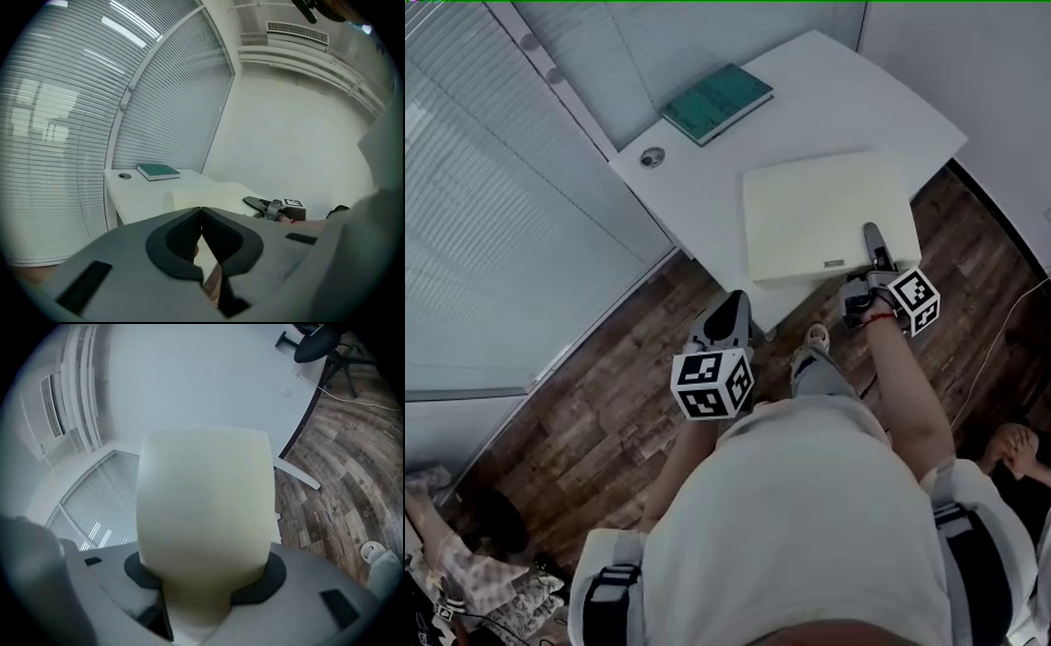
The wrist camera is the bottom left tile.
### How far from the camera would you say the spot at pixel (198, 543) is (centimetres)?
~5.7 centimetres.

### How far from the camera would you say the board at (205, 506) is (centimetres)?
~5.7 centimetres.

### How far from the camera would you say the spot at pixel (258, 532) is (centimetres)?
~5.6 centimetres.

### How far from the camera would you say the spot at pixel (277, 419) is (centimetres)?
~69.6 centimetres.

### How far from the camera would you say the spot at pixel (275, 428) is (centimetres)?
~76.1 centimetres.

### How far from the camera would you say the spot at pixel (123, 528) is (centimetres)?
~57.4 centimetres.

